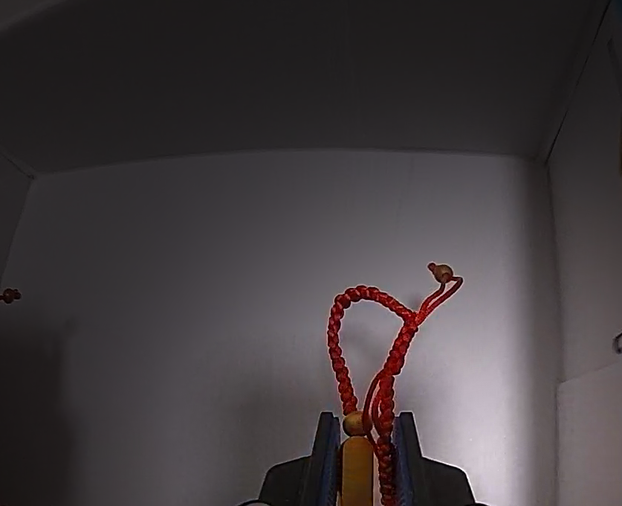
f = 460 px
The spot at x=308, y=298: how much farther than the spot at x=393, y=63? 0.030 metres.
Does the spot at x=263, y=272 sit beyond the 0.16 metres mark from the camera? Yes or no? Yes.
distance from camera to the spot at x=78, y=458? 0.200 metres.
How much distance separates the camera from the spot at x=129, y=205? 0.253 metres.
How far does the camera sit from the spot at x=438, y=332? 0.189 metres.
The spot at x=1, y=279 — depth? 0.258 metres.
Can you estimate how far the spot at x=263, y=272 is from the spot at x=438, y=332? 0.085 metres.
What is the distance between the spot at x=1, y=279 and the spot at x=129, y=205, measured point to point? 0.111 metres.
